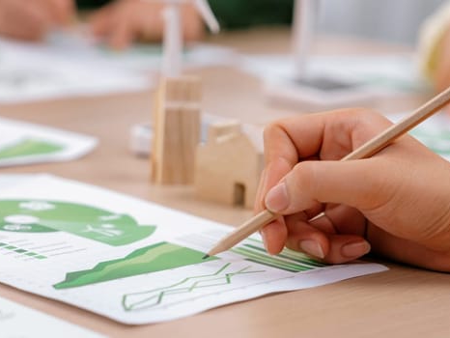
- the wooden block at (176,130) grip opening (meters): 0.029
- length of the wooden block at (176,130) (meters): 0.064
- proximity winner the white paper document at (73,242) vs the wooden block at (176,130): white paper document
